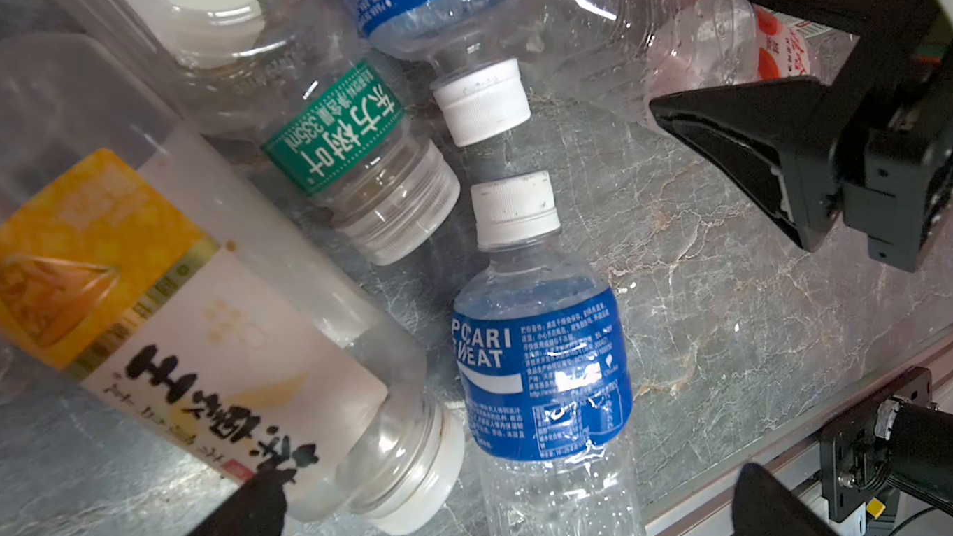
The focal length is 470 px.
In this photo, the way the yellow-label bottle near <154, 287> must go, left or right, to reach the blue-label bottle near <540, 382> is right.
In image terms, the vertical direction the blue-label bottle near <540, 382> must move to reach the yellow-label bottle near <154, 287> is up.
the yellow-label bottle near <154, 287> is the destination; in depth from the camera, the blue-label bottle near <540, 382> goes closer
